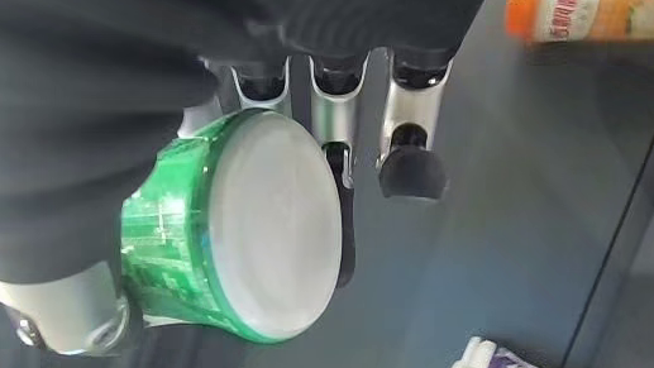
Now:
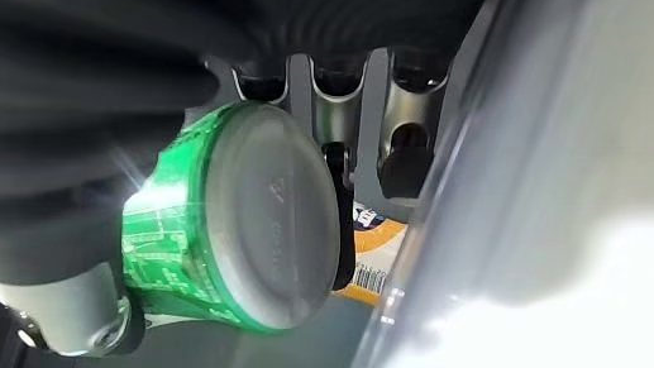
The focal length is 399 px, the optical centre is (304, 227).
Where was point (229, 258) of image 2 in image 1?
moved
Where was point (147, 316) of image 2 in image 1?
on the gripper
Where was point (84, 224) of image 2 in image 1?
on the gripper
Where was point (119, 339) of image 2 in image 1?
on the gripper
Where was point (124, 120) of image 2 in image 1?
on the gripper
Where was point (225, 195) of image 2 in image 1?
moved
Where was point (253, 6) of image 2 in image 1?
on the gripper
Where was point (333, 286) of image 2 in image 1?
on the gripper
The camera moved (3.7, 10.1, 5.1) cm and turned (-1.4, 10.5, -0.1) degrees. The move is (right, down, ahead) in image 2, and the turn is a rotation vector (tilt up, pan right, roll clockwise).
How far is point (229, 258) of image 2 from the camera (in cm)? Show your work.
Same point in image 1: it moved, so can't triangulate
Depth by eye ≈ 8.6 cm
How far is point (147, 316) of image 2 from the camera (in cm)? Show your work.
Same point in image 1: it moves with the camera, so can't triangulate
Depth by eye ≈ 10.6 cm
